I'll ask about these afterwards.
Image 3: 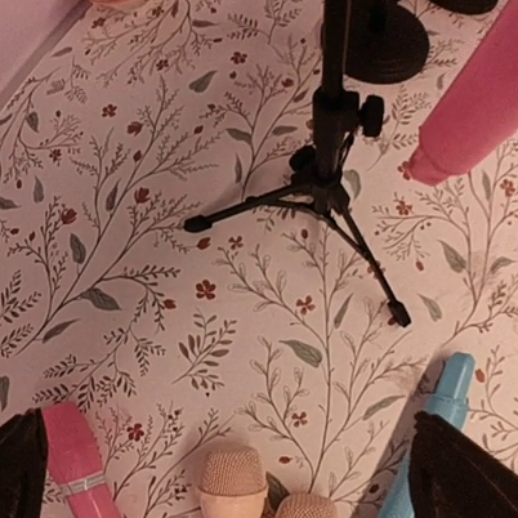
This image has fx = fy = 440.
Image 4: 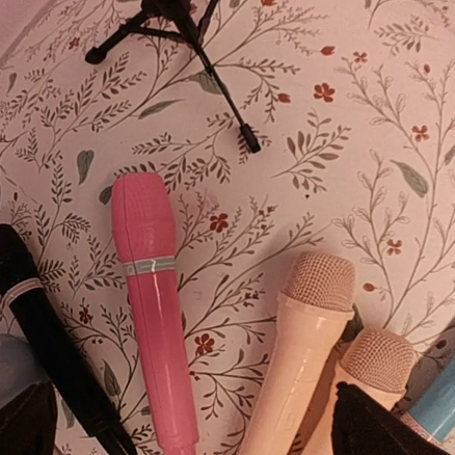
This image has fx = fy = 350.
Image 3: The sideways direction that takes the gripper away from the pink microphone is right.
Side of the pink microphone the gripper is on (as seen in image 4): right
